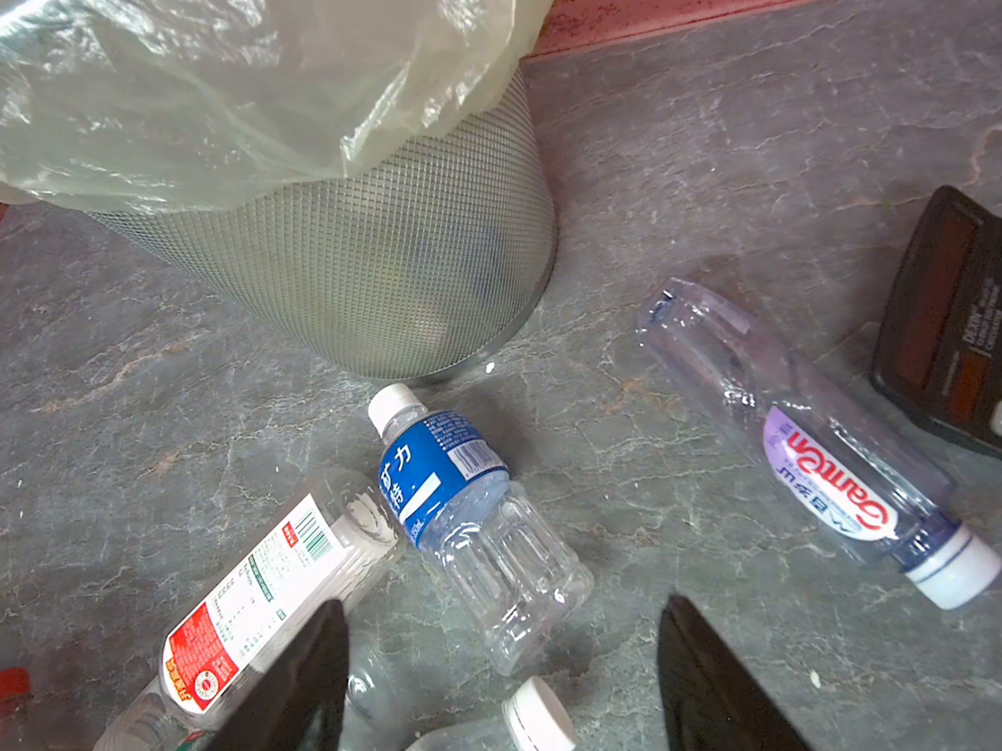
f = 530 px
**Is the bottle located at (842,461) closer to the right or left edge of the photo?
(A) right
(B) left**
A

**Imagine wiping the image blank with a sideways stroke beginning at the left border. Does the bottle located at (842,461) vanish ahead of the centre point?
(A) yes
(B) no**
B

